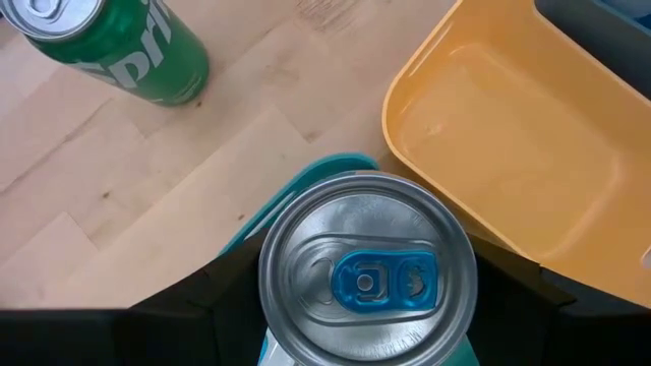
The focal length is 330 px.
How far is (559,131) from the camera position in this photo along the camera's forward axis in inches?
10.72

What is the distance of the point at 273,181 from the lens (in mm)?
280

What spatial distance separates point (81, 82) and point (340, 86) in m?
0.225

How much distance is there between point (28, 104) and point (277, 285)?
13.25 inches

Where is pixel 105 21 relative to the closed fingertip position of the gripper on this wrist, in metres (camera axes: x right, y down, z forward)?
(-0.122, -0.101, 0.053)

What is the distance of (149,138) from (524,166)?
0.319 metres

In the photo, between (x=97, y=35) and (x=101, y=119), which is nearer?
(x=97, y=35)

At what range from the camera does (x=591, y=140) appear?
0.270 meters

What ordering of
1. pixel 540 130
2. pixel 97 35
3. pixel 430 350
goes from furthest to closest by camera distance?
pixel 540 130, pixel 97 35, pixel 430 350

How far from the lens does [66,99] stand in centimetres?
28.4

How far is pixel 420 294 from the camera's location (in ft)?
0.257

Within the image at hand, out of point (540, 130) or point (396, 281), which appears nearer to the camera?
point (396, 281)

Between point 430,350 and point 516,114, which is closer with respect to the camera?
point 430,350

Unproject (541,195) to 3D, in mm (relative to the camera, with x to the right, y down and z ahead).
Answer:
(178, 8, 273)

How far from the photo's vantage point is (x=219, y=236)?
0.281 metres

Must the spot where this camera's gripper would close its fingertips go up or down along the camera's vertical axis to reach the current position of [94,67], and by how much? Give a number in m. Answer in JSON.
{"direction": "up", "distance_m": 0.085}

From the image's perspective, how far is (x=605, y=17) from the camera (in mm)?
205

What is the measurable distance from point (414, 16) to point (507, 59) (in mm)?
85

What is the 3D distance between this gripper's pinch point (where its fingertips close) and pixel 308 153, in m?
0.178

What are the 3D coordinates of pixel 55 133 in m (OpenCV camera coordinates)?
(-0.238, -0.046, 0.284)

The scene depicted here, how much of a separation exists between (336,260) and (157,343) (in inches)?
1.73

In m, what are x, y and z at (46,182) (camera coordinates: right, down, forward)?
(-0.246, -0.003, 0.284)

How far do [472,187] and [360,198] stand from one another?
222 mm

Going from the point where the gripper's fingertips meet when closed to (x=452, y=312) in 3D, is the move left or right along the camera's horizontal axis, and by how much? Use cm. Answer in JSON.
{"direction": "right", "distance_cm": 1.9}

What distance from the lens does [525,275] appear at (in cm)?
7.1

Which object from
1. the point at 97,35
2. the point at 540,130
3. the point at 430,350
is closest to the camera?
the point at 430,350

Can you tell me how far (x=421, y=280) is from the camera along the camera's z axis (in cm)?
7.8
